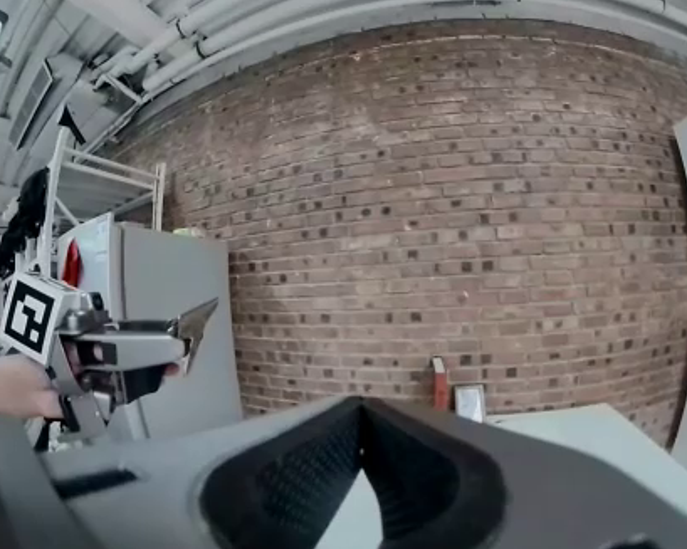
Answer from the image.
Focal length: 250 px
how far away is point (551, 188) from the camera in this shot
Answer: Depth: 0.740 m.
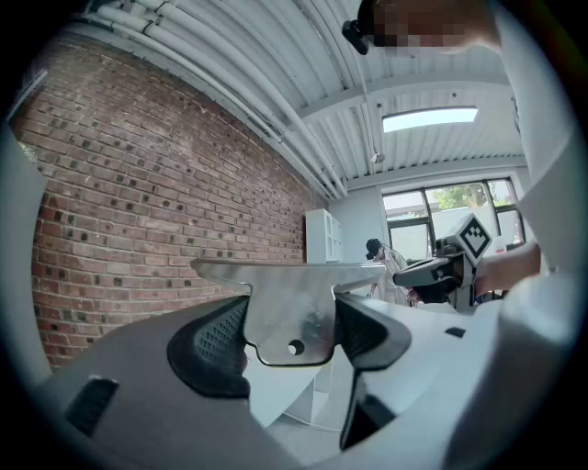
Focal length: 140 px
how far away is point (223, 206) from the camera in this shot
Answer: Depth: 0.877 m.
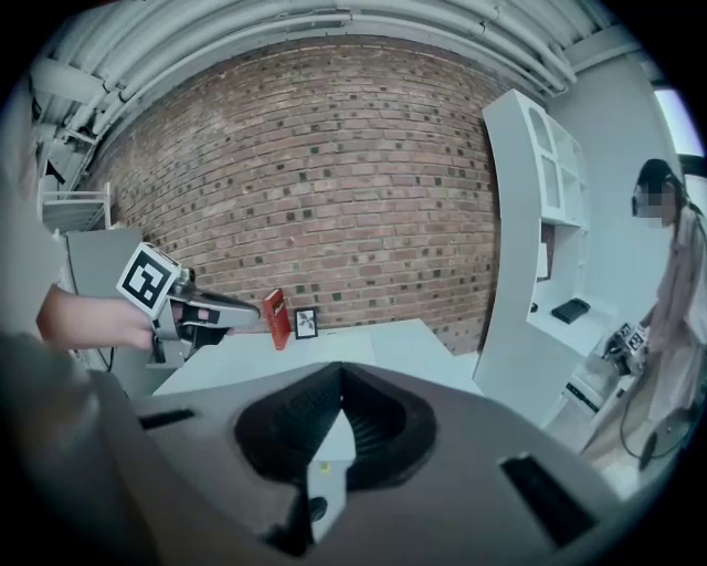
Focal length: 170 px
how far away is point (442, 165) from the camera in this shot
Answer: Depth: 0.670 m.
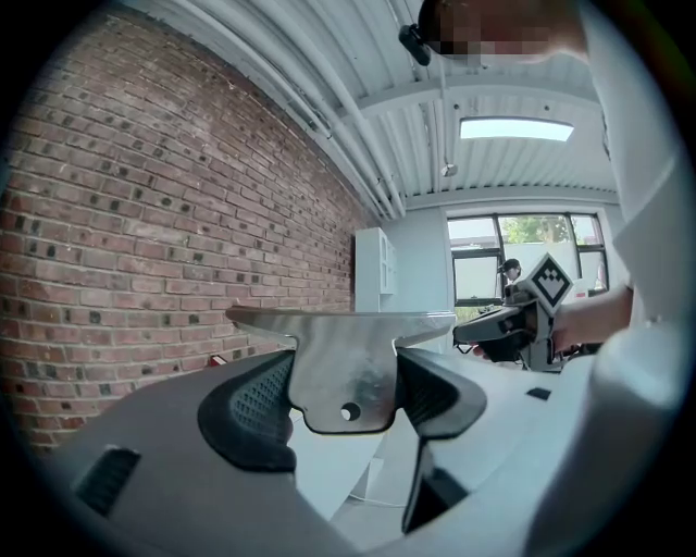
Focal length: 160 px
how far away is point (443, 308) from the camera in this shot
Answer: Depth: 2.340 m.
